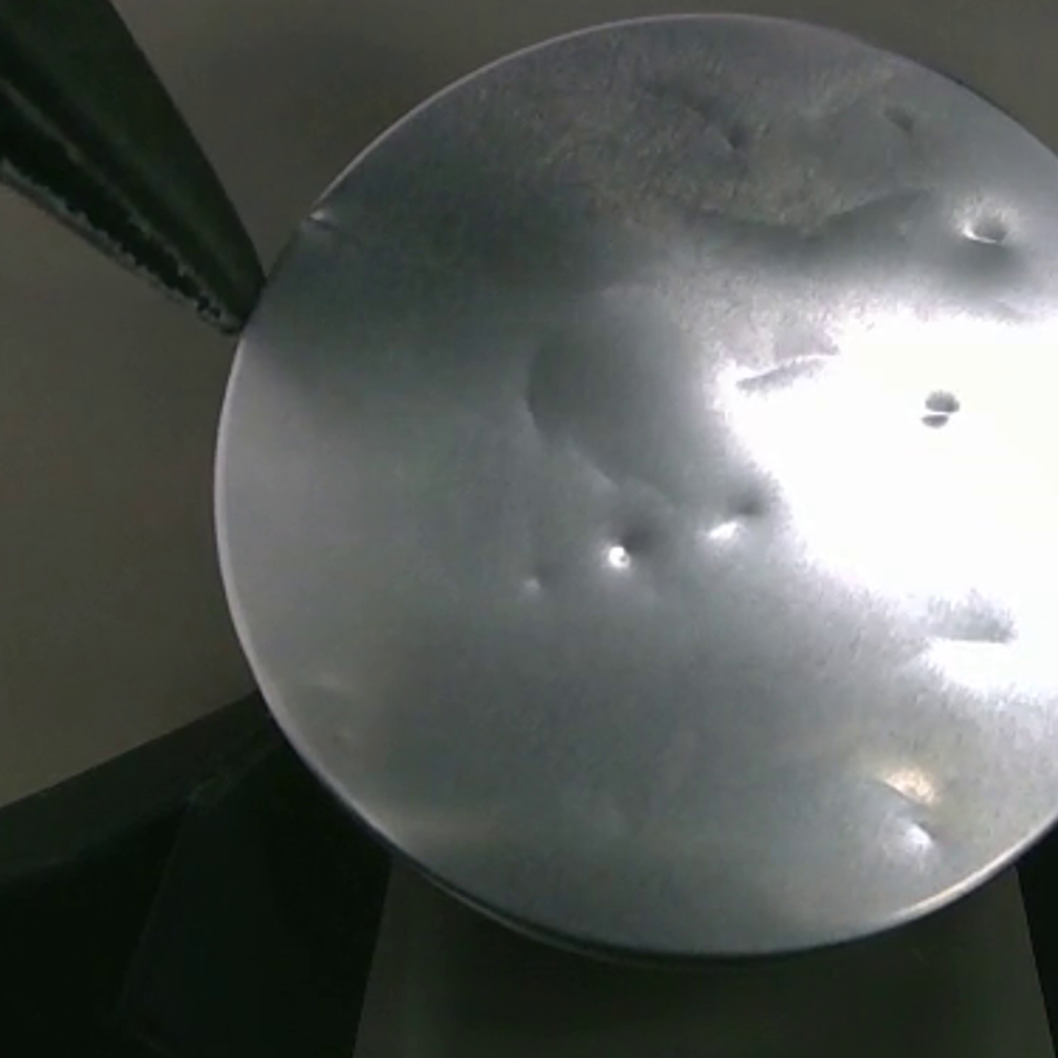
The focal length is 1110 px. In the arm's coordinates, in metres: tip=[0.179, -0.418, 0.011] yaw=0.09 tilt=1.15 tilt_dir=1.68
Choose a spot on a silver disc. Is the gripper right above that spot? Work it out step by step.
Silver disc: pixel (709, 481)
Where the gripper would land: (701, 645)
Offset right in the image ~ 0.003 m
Offset up in the image ~ 0.004 m
Image right, in the arm's axes = (cos(yaw), sin(yaw)) = (cos(0.09), sin(0.09)) = (0.996, 0.090)
Image up, in the arm's axes = (-sin(yaw), cos(yaw)) = (-0.090, 0.996)
Move = offset right * image right + offset up * image up = 0.003 * (0.996, 0.090) + 0.004 * (-0.090, 0.996) = (0.003, 0.004) m
Target = tip + move = (0.179, -0.418) + (0.003, 0.004) = (0.182, -0.414) m
Length of the move = sqrt(0.003**2 + 0.004**2) = 0.005 m
Lined up (within 0.02 m)? 0.005 < 0.02, so yes
